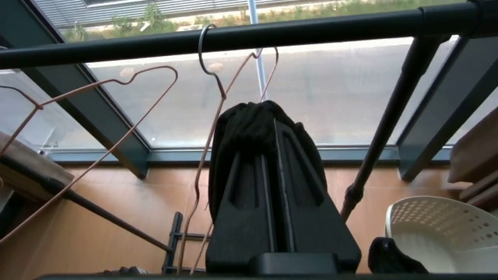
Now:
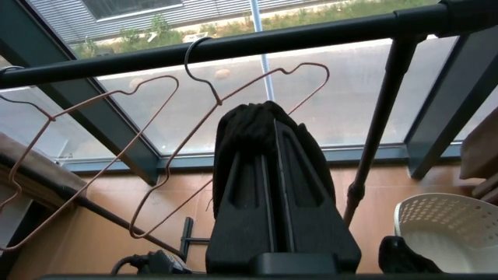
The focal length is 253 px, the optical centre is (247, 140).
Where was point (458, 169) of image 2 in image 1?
[447, 172]
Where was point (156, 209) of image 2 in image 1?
[144, 203]
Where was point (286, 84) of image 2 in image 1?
[280, 81]
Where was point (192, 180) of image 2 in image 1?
[183, 175]
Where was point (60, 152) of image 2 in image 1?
[45, 140]
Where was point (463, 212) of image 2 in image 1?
[451, 215]
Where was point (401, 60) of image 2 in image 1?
[421, 60]
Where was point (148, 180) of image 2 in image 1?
[137, 173]
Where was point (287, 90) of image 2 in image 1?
[280, 87]
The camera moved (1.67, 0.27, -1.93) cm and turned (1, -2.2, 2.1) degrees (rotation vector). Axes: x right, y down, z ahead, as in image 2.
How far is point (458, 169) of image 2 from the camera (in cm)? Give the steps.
In image 1: (447, 172)
Lens distortion: small
Without the rotation = (447, 172) rotated by (-1, 2.2, -2.1) degrees = (465, 170)
Parallax in x = 465 − 458 = 7 px, too small to triangulate
Depth ≈ 133.0 cm
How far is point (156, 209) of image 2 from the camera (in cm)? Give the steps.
In image 1: (144, 203)
Lens distortion: small
Without the rotation = (144, 203) rotated by (-1, 2.2, -2.1) degrees = (157, 210)
Parallax in x = 157 − 156 = 1 px, too small to triangulate
Depth ≈ 158.9 cm
